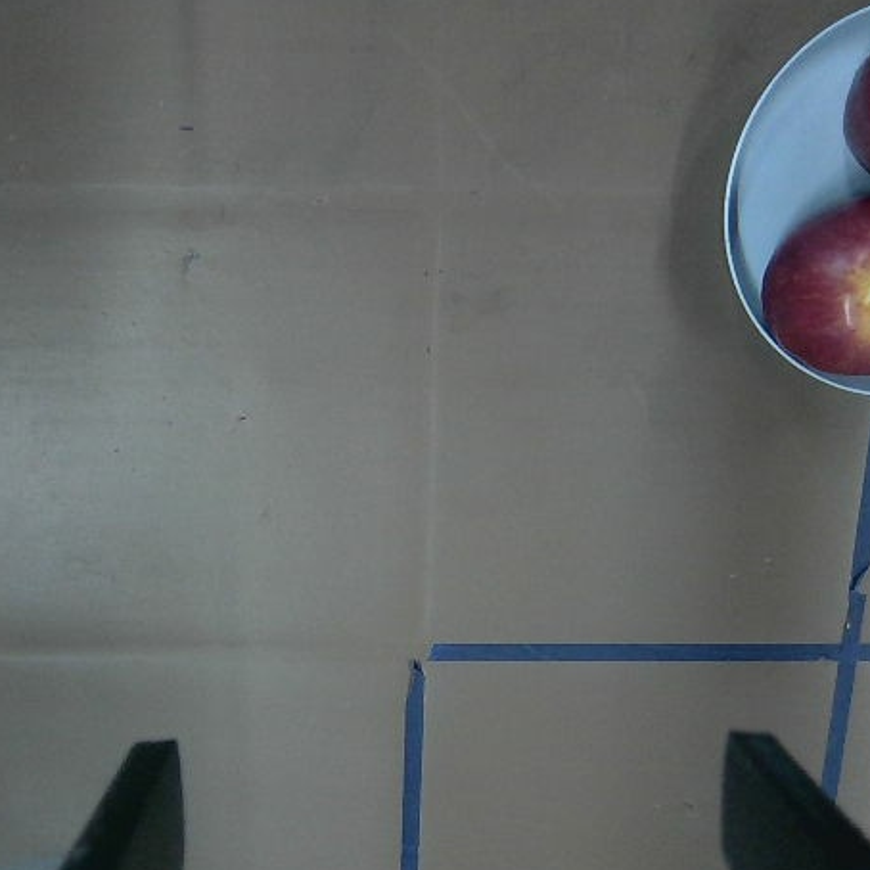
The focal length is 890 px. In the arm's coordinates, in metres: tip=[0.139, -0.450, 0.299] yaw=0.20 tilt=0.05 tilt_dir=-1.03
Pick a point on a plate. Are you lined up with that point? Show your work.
Plate: at (796, 169)
Spot straight below the gripper: (398, 462)
Error right in the picture: about 0.194 m
Error up in the picture: about 0.139 m
Picture right, in the arm's axes = (cos(yaw), sin(yaw)) = (cos(0.20), sin(0.20)) = (0.980, 0.199)
Picture up, in the arm's axes = (-sin(yaw), cos(yaw)) = (-0.199, 0.980)
Move = error right * picture right + error up * picture up = 0.194 * (0.980, 0.199) + 0.139 * (-0.199, 0.980) = (0.162, 0.175) m
New position = tip + move = (0.139, -0.450) + (0.162, 0.175) = (0.301, -0.275) m
Distance to move = sqrt(0.162^2 + 0.175^2) = 0.238 m
Lined up (within 0.02 m)? 0.238 >= 0.02, so no
